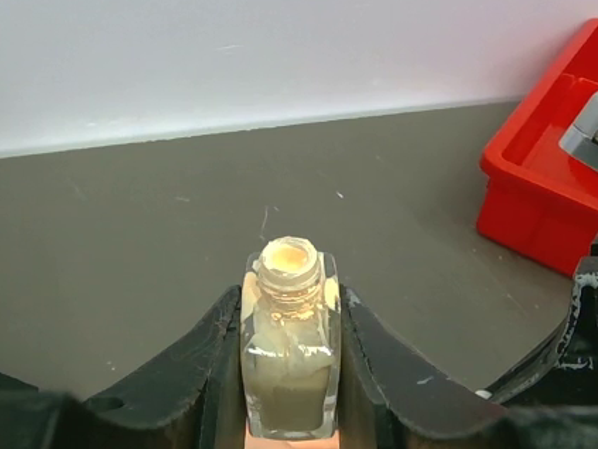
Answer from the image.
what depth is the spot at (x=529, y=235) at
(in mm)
440 mm.

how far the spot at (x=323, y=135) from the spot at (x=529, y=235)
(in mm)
227 mm.

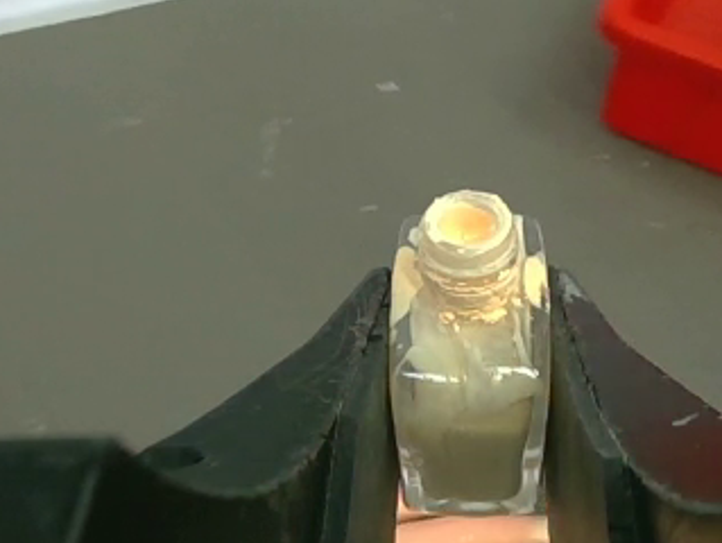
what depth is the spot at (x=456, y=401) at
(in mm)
110 mm.

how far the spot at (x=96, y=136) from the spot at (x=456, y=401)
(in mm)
379 mm.

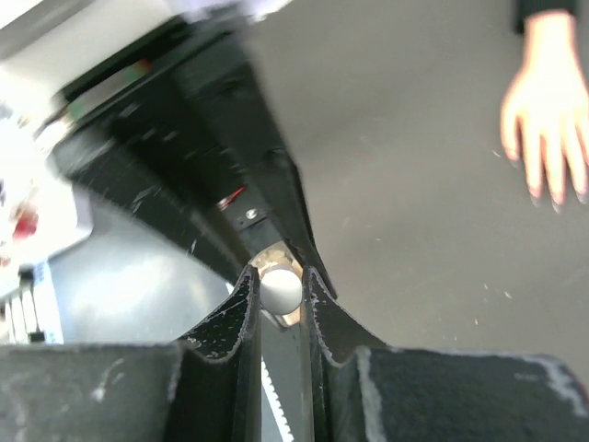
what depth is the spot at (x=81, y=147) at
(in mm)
109 mm.

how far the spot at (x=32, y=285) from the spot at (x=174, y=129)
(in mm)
732 mm.

